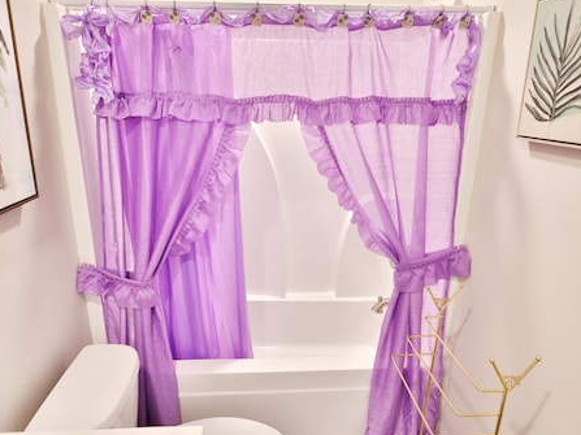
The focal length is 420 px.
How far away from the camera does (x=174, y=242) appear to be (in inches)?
63.9

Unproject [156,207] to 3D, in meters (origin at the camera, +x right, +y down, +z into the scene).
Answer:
(-0.51, -0.04, 1.59)

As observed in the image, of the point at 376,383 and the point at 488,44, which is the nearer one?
the point at 488,44

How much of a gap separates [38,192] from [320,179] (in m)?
1.52

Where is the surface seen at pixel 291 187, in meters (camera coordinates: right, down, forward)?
(0.00, -0.17, 2.50)

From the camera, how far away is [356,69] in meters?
1.53

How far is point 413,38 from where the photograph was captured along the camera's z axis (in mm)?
1527

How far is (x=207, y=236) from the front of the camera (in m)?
1.73

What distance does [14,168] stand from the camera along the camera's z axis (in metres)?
1.14

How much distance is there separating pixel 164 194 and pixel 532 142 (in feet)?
4.08

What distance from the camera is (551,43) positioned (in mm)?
1213

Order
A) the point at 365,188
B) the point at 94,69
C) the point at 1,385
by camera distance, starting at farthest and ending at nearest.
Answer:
the point at 365,188, the point at 94,69, the point at 1,385

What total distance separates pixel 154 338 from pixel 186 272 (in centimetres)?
30

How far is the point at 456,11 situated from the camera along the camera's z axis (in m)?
1.49

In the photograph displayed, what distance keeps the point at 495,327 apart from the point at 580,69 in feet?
2.81

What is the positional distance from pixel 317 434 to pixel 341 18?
1735 millimetres

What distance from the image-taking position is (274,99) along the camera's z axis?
1.52m

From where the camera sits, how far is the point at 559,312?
1192mm

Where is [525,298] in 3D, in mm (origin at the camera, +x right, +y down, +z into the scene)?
(734, 254, 1342)

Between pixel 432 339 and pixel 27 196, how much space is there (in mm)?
1630

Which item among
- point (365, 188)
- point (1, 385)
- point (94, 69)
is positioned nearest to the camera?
point (1, 385)

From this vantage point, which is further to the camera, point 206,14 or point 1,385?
point 206,14

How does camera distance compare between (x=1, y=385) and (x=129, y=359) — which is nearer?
(x=1, y=385)
